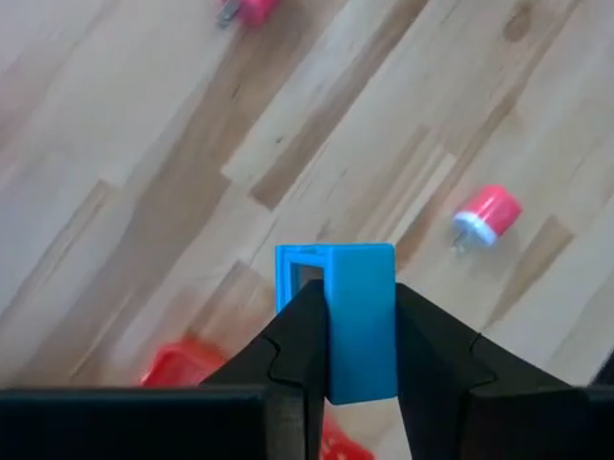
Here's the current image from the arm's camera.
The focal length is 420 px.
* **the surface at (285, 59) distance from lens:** 0.276 meters
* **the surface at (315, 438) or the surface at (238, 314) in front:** the surface at (315, 438)
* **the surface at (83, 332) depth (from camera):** 0.268 meters
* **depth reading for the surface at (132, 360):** 0.277 meters
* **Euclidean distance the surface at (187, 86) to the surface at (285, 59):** 0.067 meters
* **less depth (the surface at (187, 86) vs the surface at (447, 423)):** the surface at (447, 423)
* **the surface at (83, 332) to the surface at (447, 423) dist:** 0.267 meters
